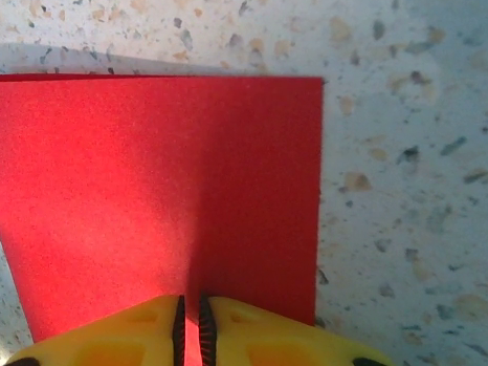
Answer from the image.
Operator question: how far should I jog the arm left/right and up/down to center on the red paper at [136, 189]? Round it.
0 inches to the left, then 1 inch up
